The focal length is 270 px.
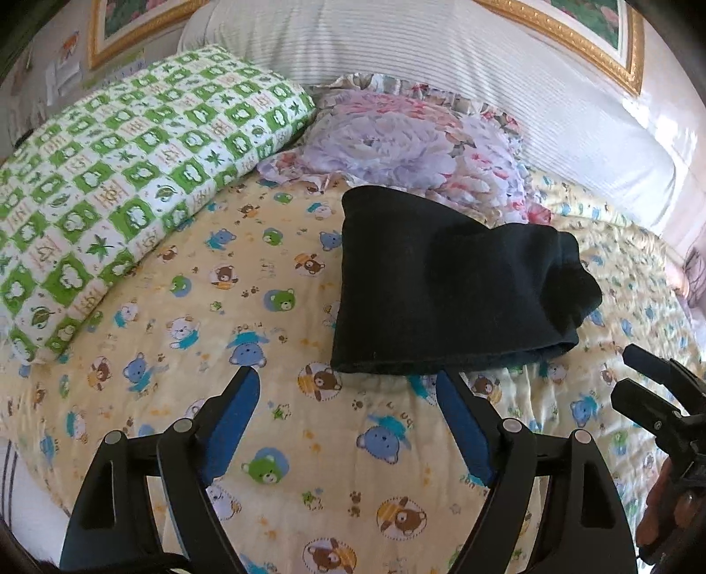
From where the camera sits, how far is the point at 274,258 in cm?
26.0

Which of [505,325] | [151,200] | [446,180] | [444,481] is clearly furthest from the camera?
[446,180]

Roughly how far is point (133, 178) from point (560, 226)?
0.620 m

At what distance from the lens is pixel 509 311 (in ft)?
0.566

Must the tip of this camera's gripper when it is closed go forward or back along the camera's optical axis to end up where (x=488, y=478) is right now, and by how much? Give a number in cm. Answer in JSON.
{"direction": "back", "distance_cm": 7.4}

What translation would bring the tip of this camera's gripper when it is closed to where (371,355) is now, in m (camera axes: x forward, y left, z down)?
(0.028, -0.015, 0.000)

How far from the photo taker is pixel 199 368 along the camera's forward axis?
0.580 feet

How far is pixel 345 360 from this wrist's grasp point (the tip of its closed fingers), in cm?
3.1

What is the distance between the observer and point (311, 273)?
0.830 feet

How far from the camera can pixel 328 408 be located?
0.558 feet

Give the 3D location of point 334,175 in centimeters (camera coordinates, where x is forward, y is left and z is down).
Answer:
(33.9, 1.7, -16.2)

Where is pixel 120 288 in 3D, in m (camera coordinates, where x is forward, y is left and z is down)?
(0.216, 0.241, -0.009)

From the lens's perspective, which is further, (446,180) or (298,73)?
(298,73)

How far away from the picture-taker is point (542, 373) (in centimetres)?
20.6

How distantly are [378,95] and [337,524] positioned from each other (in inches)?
22.32

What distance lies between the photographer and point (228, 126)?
305 mm

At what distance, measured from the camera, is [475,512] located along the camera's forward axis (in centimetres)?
12.3

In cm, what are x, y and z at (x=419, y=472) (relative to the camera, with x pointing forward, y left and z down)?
(14.5, -4.7, 11.3)

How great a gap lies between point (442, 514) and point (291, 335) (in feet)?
0.561

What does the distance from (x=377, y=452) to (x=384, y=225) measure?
0.158 metres

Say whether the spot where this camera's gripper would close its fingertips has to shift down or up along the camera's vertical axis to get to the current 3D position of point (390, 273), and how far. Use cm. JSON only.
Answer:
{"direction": "up", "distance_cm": 5.0}

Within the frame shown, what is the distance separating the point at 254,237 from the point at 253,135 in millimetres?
186

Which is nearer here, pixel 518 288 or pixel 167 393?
pixel 167 393

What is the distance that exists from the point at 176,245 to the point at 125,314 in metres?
0.104

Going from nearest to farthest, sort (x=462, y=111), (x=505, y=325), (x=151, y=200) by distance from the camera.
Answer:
(x=505, y=325), (x=151, y=200), (x=462, y=111)

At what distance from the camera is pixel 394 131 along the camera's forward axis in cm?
34.3

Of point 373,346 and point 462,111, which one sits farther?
point 462,111
